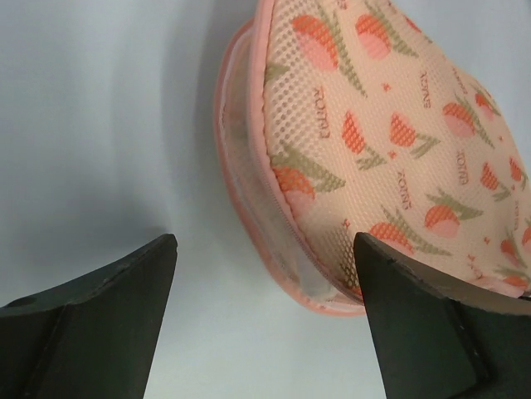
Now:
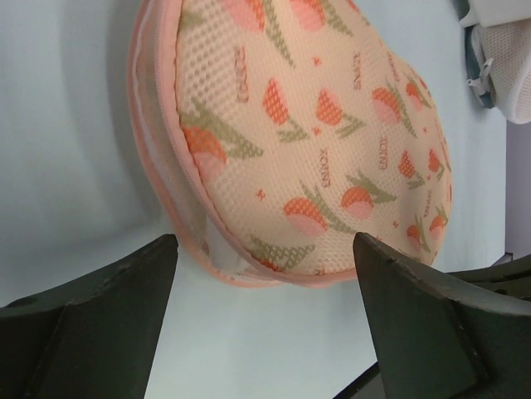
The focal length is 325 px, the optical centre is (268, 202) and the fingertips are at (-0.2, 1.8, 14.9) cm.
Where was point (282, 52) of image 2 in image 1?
[355, 85]
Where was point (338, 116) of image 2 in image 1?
[412, 137]
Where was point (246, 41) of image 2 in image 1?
[323, 81]
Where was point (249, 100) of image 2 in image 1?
[330, 135]
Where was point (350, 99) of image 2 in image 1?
[421, 118]
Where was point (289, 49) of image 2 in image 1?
[361, 80]
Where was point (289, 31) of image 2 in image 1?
[359, 63]
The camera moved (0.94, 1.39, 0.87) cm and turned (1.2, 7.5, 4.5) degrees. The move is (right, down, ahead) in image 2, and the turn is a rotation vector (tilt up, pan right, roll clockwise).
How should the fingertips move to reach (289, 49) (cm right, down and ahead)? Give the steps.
Same point in image 1: (361, 80)
Lens distortion: small
With the camera's turn undone = (361, 80) rotated by (-1.2, -7.5, -4.5) degrees = (307, 86)
Disparity in y = 86 - 49 = 37 px
Pixels from centre = 86 - 202 = -116 px
Depth = (focal length * move down - pixels from centre * move ahead) / disparity = (325 * 1.39 - (-116) * 0.87) / 37 = (451.75 - (-100.92)) / 37 = 552.67 / 37 = 14.9 cm
Right of the camera = (x - centre x) * depth / focal length = (289 - 268) * 14.9 / 325 = 1.0 cm
Down from the camera = (y - centre y) * depth / focal length = (49 - 202) * 14.9 / 325 = -7.0 cm
From the fingertips = (right, down, depth) - fingertips = (1.0, -7.0, 14.9) - (-0.2, 1.8, 14.9) = (1.2, -8.8, 0.0) cm
Would the fingertips close on that exact spot? no
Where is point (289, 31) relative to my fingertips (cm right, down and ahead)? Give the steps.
Same point in image 1: (359, 63)
Lens distortion: small
With the camera's turn undone = (359, 63) rotated by (-1.2, -7.5, -4.5) degrees = (304, 70)
Disparity in y = 70 - 31 = 39 px
Pixels from centre = 70 - 202 = -132 px
Depth = (focal length * move down - pixels from centre * move ahead) / disparity = (325 * 1.39 - (-132) * 0.87) / 39 = (451.75 - (-114.84)) / 39 = 566.59 / 39 = 14.5 cm
Right of the camera = (x - centre x) * depth / focal length = (289 - 268) * 14.5 / 325 = 0.9 cm
Down from the camera = (y - centre y) * depth / focal length = (31 - 202) * 14.5 / 325 = -7.6 cm
From the fingertips = (right, down, depth) - fingertips = (0.9, -7.6, 14.5) - (-0.2, 1.8, 14.9) = (1.1, -9.4, -0.4) cm
Would the fingertips close on that exact spot? no
